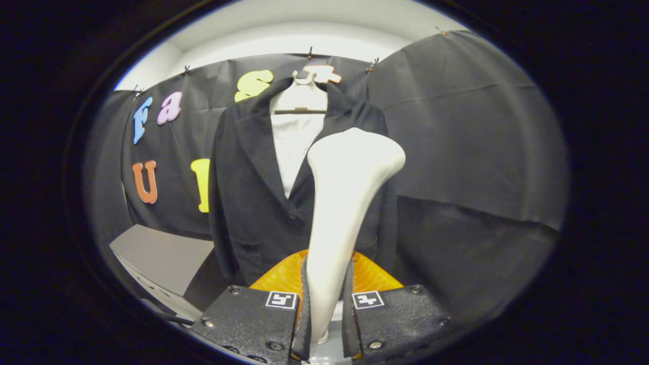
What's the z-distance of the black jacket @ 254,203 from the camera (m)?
~0.300 metres
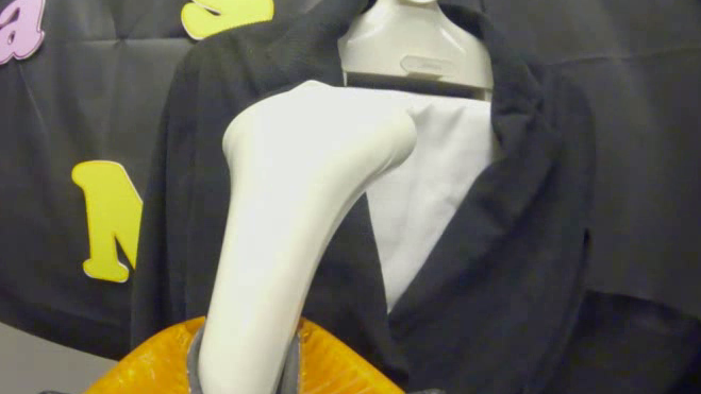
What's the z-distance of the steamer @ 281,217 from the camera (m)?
~0.117 metres
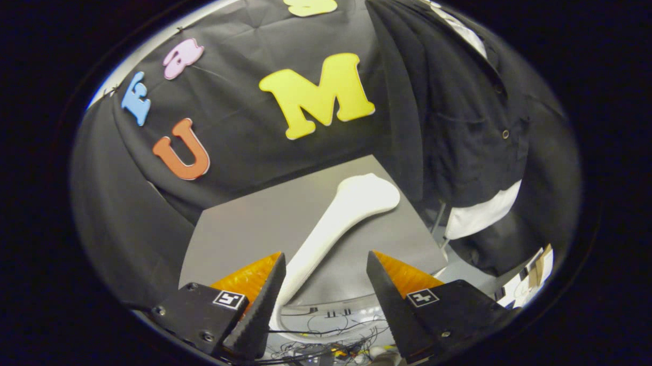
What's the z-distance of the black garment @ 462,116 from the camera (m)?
~0.221 metres
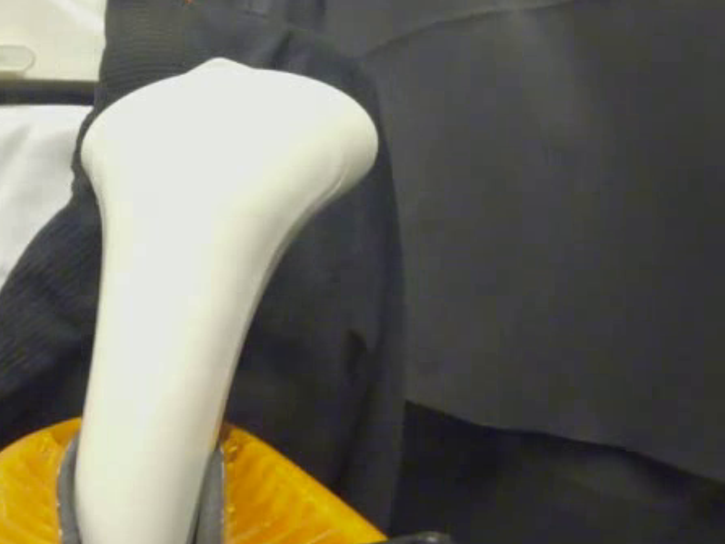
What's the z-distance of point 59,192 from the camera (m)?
~0.193 metres
